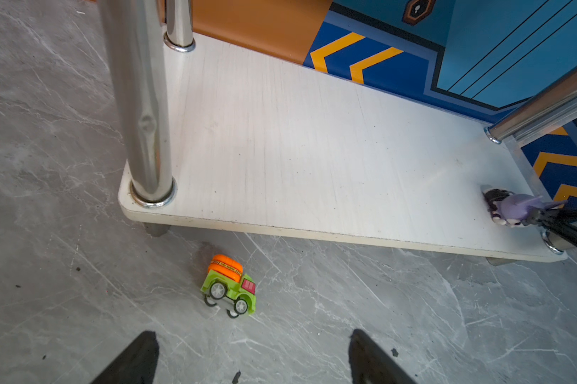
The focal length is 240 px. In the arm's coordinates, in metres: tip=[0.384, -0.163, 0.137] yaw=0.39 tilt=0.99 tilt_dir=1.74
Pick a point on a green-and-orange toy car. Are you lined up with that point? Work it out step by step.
Green-and-orange toy car: pixel (229, 286)
Spot straight below the gripper: (204, 344)
Gap right in the image ≈ 0.013 m
Gap up in the image ≈ 0.039 m
Image right, in the arm's axes = (cos(yaw), sin(yaw)) = (cos(0.39), sin(0.39)) = (0.925, 0.380)
Image up, in the arm's axes = (-sin(yaw), cos(yaw)) = (-0.380, 0.925)
Move = gap right · image right + gap up · image up = 0.013 · (0.925, 0.380) + 0.039 · (-0.380, 0.925) = (-0.003, 0.041) m
New position = tip + move = (0.384, -0.163) + (-0.003, 0.041) = (0.381, -0.122) m
Distance to move = √((-0.003)² + 0.041²) = 0.041 m
Lined up (within 0.02 m)? 0.041 ≥ 0.02, so no
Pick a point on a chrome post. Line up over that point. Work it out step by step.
Chrome post: pixel (132, 30)
Spot straight below the gripper: (204, 344)
Gap right in the image ≈ -0.055 m
Gap up in the image ≈ 0.082 m
Image right, in the arm's axes = (cos(yaw), sin(yaw)) = (cos(0.39), sin(0.39)) = (0.925, 0.380)
Image up, in the arm's axes = (-sin(yaw), cos(yaw)) = (-0.380, 0.925)
Move = gap right · image right + gap up · image up = -0.055 · (0.925, 0.380) + 0.082 · (-0.380, 0.925) = (-0.082, 0.055) m
New position = tip + move = (0.384, -0.163) + (-0.082, 0.055) = (0.302, -0.108) m
Distance to move = √((-0.082)² + 0.055²) = 0.099 m
Already lined up (within 0.02 m)? 0.099 ≥ 0.02, so no
